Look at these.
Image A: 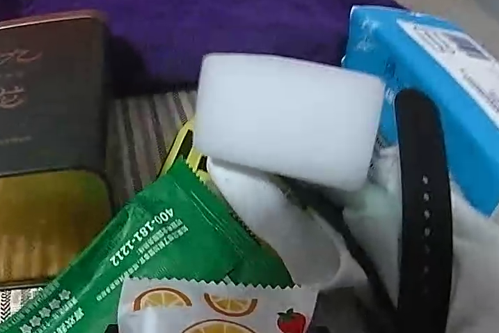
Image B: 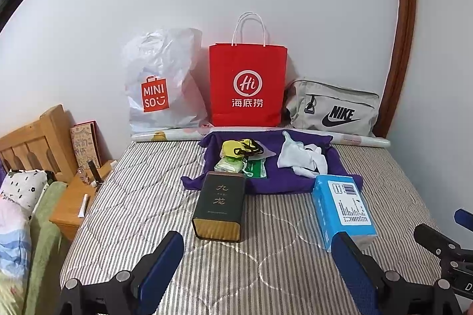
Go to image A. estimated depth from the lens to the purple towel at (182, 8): 12.5 inches.
